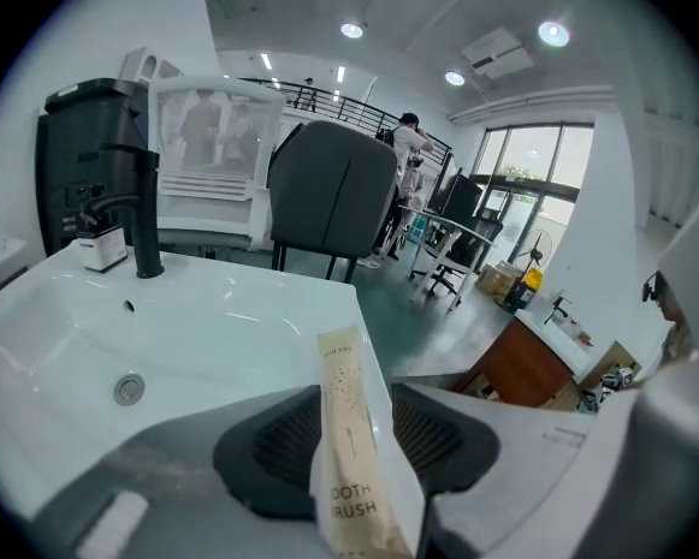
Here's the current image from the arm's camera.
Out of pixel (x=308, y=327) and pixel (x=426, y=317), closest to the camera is pixel (x=308, y=327).
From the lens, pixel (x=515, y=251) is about 9 ft away.
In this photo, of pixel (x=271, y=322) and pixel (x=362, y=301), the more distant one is pixel (x=362, y=301).
